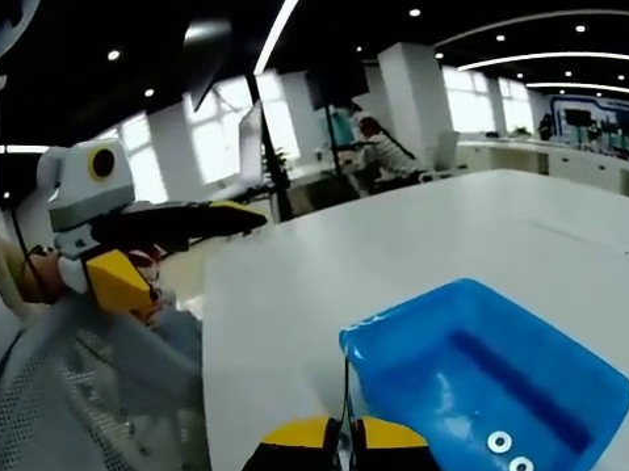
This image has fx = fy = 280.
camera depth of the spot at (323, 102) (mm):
1753
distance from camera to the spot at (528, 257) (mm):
296
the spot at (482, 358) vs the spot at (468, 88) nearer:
spot at (482, 358)
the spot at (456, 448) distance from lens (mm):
113
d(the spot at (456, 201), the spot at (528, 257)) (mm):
338
